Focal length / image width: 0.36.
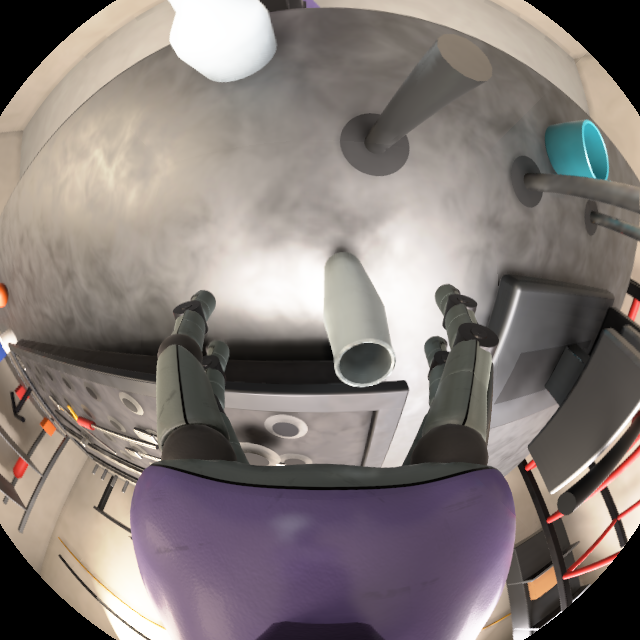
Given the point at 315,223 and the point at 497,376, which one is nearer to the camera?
the point at 315,223

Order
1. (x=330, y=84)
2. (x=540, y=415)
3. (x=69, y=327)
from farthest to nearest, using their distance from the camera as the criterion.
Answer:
(x=540, y=415), (x=69, y=327), (x=330, y=84)

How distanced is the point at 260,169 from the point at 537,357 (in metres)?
0.402

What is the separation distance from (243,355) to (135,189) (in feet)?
0.765

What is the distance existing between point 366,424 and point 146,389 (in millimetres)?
243

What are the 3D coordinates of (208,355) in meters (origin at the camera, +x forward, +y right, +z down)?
(0.128, -0.069, 0.022)

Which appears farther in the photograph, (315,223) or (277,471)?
(315,223)

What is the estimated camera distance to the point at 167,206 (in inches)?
6.84

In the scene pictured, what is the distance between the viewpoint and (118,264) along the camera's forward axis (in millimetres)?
201

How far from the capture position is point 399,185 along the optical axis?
167mm

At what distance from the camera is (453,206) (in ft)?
0.562

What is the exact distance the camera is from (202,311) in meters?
0.108

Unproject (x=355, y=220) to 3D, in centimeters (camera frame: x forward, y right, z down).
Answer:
(18.4, 3.1, -8.6)

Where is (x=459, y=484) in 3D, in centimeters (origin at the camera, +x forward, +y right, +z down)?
(2.6, 2.3, 2.7)

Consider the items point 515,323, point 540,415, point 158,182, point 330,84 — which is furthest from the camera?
point 540,415

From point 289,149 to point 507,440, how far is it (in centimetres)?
73.0

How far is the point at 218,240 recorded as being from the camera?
0.193 m

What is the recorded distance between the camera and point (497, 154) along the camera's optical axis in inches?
5.39

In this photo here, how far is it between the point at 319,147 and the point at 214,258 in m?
0.141

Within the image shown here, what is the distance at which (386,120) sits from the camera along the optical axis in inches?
3.42

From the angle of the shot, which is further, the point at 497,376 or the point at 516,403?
the point at 516,403

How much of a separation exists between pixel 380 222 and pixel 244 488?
20.3cm

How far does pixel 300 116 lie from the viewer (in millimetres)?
139
